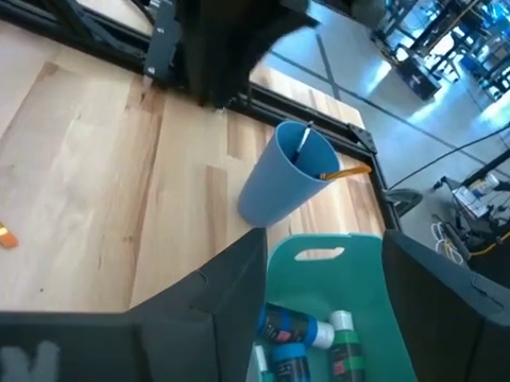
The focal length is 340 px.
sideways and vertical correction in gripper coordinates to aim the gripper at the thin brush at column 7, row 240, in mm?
left 247, down 78

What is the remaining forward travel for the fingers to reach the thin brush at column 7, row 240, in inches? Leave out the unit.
6

